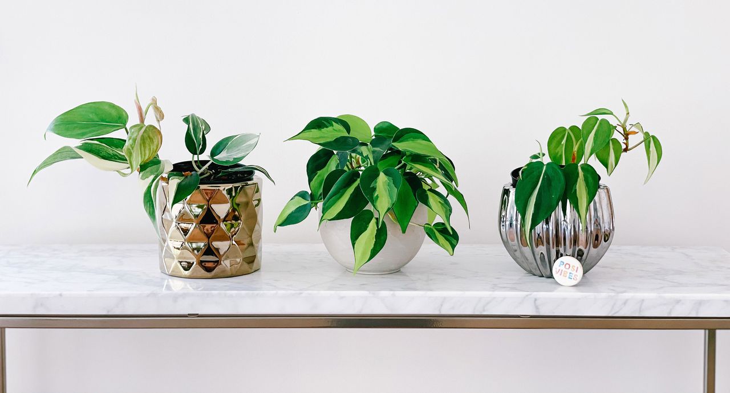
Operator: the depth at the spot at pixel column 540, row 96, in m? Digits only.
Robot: 1.330
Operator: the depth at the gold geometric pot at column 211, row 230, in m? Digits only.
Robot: 1.082
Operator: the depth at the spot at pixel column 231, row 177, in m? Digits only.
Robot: 1.104
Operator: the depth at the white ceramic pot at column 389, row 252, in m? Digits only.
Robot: 1.090
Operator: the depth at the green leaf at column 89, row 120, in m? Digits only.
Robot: 1.037
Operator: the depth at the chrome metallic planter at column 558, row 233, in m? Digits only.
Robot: 1.064
